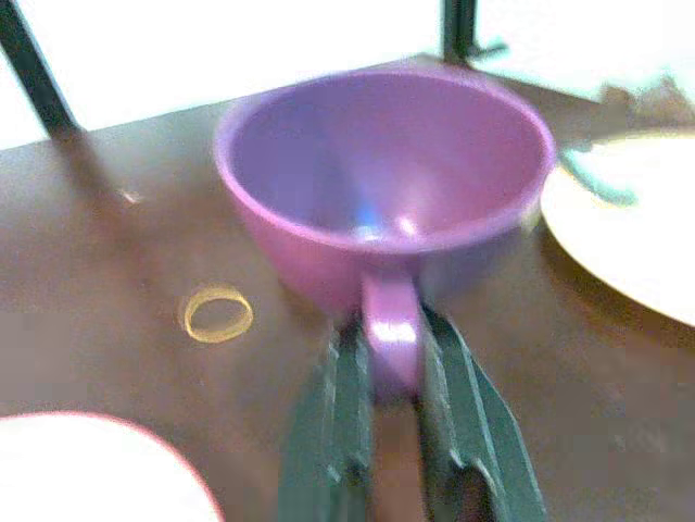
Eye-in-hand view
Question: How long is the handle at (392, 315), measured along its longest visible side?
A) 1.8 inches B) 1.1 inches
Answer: B

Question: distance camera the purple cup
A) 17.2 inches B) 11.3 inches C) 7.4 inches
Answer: C

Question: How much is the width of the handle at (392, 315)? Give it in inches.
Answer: 0.4 inches.

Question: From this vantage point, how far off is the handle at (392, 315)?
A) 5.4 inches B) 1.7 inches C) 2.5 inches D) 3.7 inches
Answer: D

